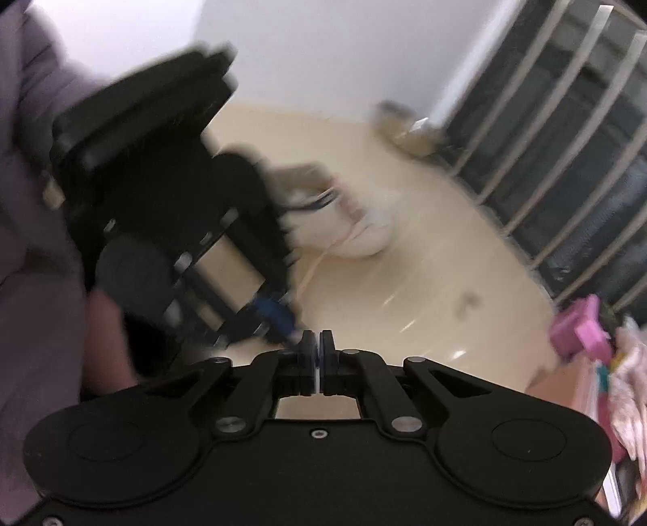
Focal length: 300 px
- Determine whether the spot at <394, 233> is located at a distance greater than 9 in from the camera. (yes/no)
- Yes
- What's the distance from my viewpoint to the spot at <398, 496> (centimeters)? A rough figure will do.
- 4 cm
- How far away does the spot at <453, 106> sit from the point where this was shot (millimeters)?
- 829 mm
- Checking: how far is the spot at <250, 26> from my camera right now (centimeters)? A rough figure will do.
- 50 cm
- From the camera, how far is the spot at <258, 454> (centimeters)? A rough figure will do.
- 5 cm
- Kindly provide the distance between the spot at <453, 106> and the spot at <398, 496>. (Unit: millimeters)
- 1067 mm
